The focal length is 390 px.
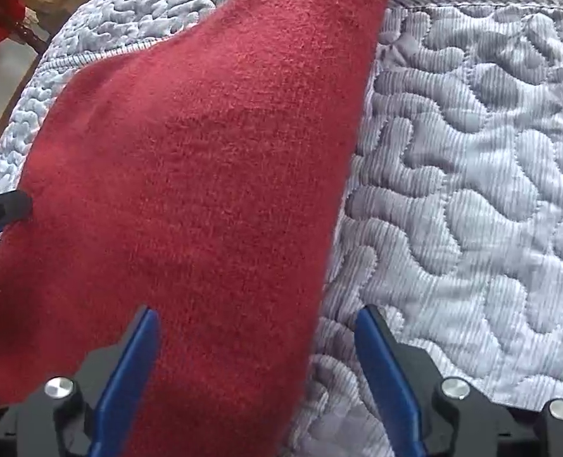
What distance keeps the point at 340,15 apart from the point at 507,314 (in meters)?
0.157

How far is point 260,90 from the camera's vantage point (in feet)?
0.509

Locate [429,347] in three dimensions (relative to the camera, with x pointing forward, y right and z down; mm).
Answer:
(160, 67, 54)

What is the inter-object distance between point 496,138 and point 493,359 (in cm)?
10.4

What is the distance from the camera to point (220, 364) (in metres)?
0.139

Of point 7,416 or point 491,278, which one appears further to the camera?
point 491,278

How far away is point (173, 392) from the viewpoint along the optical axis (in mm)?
137

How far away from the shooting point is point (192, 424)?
0.135 meters

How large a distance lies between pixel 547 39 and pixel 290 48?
0.459 ft

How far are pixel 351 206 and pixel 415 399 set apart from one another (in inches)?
5.40

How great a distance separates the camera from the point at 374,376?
10.1 cm

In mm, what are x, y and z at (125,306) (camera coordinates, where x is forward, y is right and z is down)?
(155, -66, 34)

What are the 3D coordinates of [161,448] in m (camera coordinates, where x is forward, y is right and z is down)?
(0.133, -0.047, 0.089)

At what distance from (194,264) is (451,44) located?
17.8 cm

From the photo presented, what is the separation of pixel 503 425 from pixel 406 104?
6.68 inches

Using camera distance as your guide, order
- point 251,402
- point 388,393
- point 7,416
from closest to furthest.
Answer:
1. point 7,416
2. point 388,393
3. point 251,402

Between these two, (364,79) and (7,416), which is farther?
(364,79)

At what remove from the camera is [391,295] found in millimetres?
177

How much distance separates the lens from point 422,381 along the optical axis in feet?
0.272

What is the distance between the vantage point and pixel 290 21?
16.5 centimetres

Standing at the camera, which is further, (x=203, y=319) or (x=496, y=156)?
(x=496, y=156)

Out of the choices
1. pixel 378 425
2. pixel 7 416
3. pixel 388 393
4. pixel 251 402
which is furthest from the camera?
pixel 378 425

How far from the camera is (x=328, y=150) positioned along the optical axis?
0.156 metres
